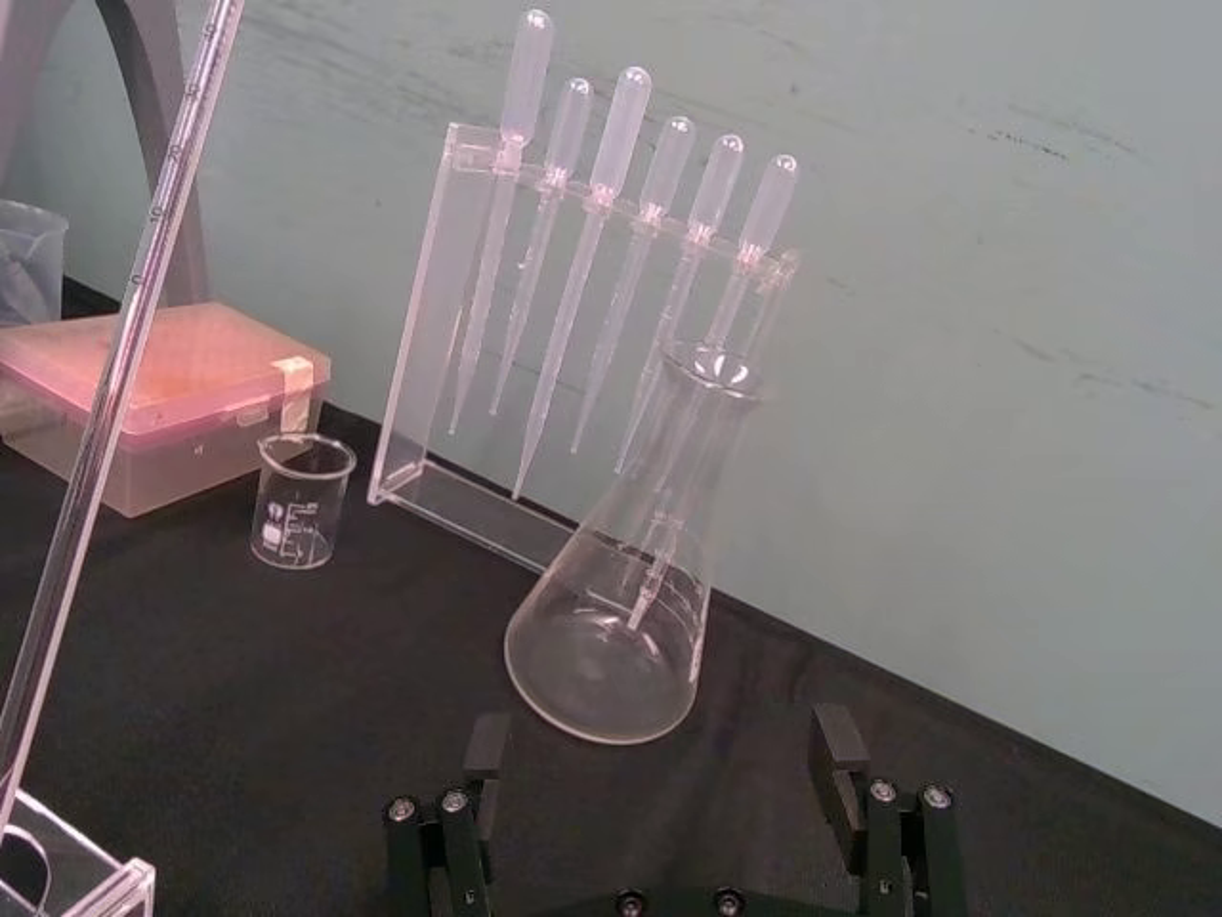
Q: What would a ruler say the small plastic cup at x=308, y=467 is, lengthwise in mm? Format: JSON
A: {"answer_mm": 60}
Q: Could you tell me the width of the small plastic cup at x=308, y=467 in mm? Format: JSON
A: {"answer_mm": 34}
